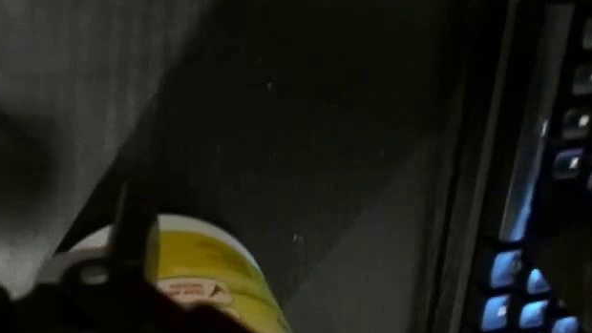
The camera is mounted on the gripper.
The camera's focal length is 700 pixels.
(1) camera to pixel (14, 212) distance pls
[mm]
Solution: 271 millimeters.
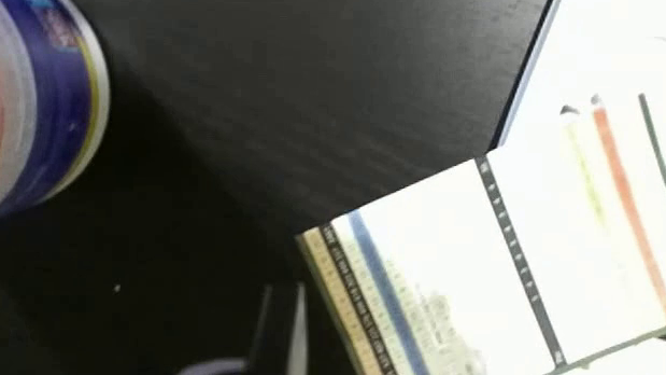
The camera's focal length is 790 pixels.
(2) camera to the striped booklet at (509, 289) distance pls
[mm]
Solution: 332 millimeters.
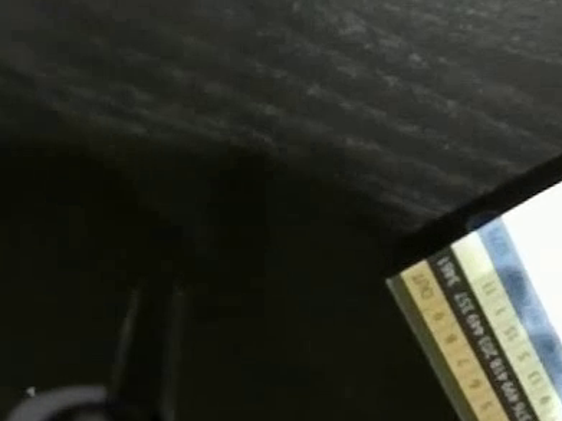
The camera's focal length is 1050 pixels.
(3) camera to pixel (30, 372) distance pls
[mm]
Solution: 261 millimeters.
